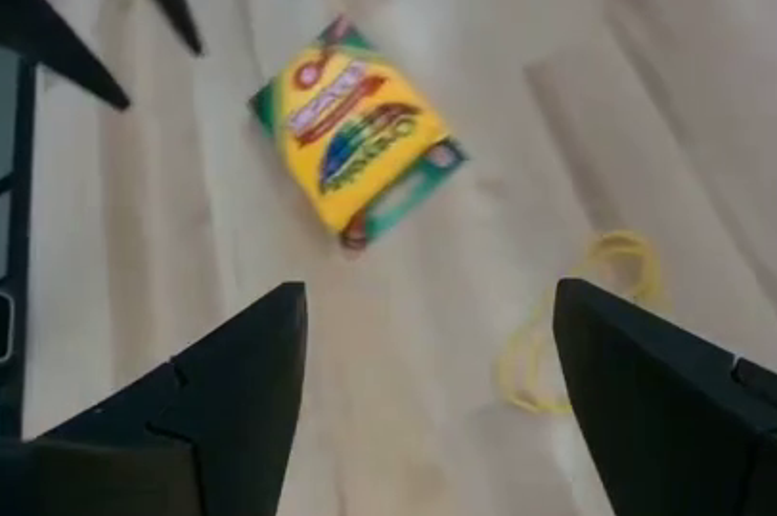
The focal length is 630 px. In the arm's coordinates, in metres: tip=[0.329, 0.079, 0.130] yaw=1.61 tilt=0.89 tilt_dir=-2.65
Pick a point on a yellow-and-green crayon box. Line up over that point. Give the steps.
Yellow-and-green crayon box: pixel (370, 150)
Going straight down, the gripper lands at: (602, 404)
Gap right in the image: about -0.085 m
Gap up in the image: about 0.118 m
Image right, in the arm's axes = (cos(yaw), sin(yaw)) = (cos(1.61), sin(1.61)) = (-0.039, 0.999)
Image up, in the arm's axes = (-sin(yaw), cos(yaw)) = (-0.999, -0.039)
Move = gap right * image right + gap up * image up = -0.085 * (-0.039, 0.999) + 0.118 * (-0.999, -0.039) = (-0.115, -0.090) m
New position = tip + move = (0.329, 0.079) + (-0.115, -0.090) = (0.214, -0.011) m
Distance to move = sqrt((-0.115)^2 + (-0.090)^2) = 0.146 m
Already lined up (within 0.02 m)? 0.146 >= 0.02, so no
